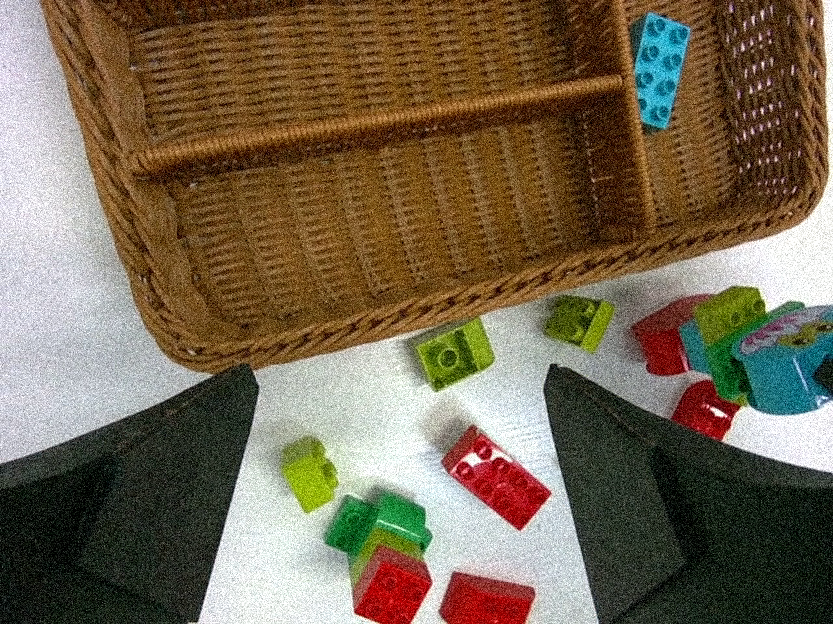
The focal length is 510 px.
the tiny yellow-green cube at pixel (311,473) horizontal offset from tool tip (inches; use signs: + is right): -2.2
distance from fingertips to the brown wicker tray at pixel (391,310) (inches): 4.4
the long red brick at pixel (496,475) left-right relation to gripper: right
